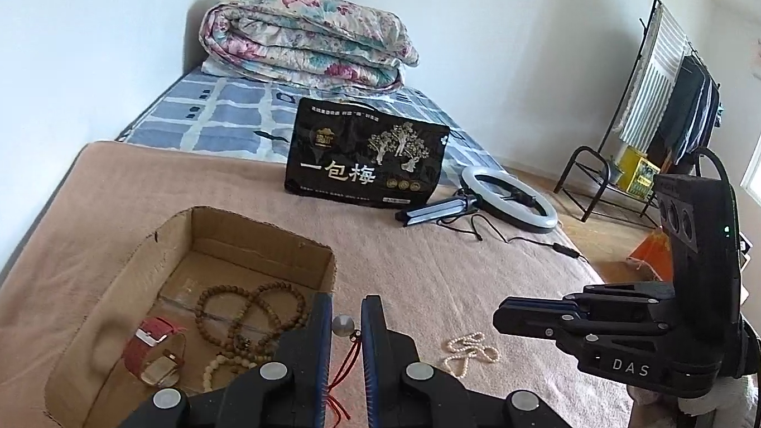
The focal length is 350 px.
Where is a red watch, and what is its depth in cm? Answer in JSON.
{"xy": [158, 365], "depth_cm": 23.2}
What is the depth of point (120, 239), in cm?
34.5
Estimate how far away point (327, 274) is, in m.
0.335
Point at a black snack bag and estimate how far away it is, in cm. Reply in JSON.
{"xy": [350, 153], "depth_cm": 49.9}
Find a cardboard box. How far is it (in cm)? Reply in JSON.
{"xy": [201, 249], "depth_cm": 36.3}
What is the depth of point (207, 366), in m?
0.258
